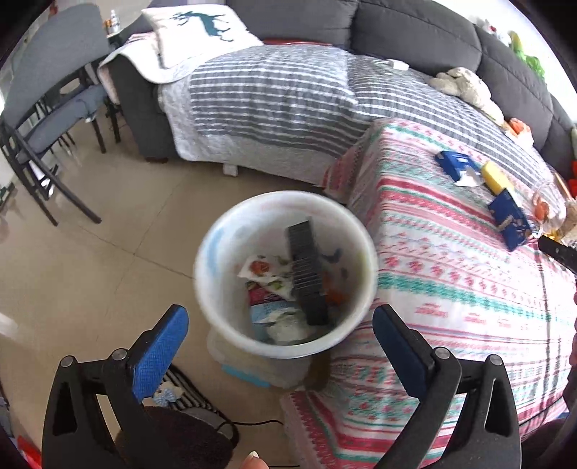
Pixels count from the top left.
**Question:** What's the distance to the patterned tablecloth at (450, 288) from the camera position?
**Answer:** 18.8 cm

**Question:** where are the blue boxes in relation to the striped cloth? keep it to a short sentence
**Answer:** the blue boxes are on top of the striped cloth.

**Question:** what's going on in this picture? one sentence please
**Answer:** a robot gripper is above a round white container with rubbish in it, in a room with a cloth-covered table, a dark sofa and a folding chair.

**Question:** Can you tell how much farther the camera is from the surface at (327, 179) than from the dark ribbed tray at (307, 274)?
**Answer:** 27.4 cm

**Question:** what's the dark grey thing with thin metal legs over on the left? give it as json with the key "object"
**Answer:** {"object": "folding chair"}

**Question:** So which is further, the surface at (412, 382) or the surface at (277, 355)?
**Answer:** the surface at (277, 355)

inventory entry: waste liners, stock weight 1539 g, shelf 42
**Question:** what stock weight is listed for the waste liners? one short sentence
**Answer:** the listed stock weight is 1539 g.

